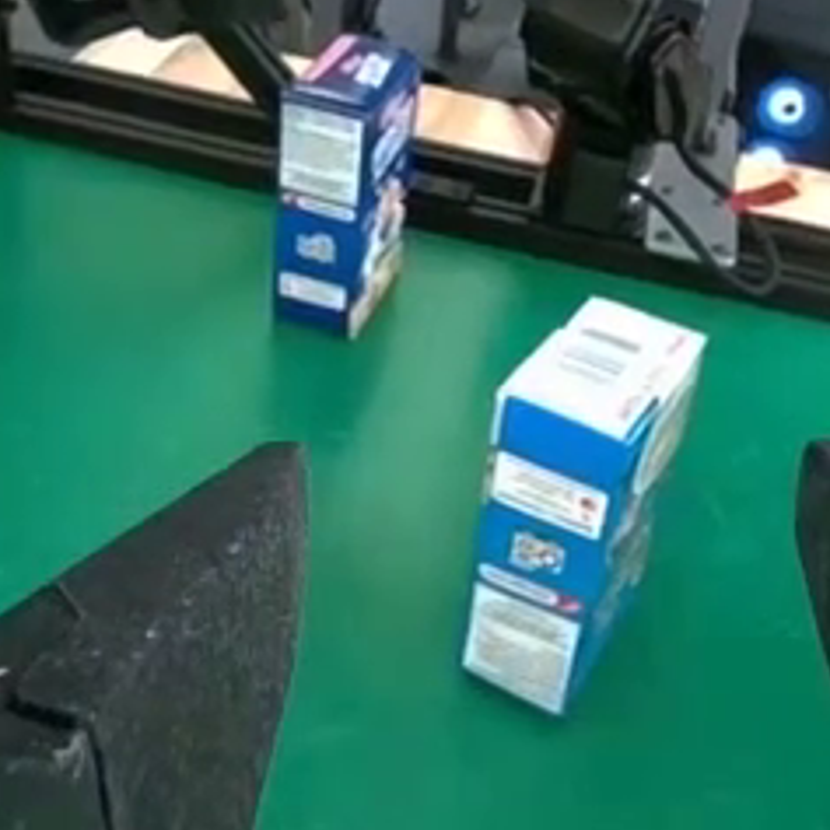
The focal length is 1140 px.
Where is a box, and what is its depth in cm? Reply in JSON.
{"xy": [593, 404], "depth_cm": 33.3}
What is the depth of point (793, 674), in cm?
42.0
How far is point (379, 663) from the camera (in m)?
0.400
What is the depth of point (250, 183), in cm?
64.8
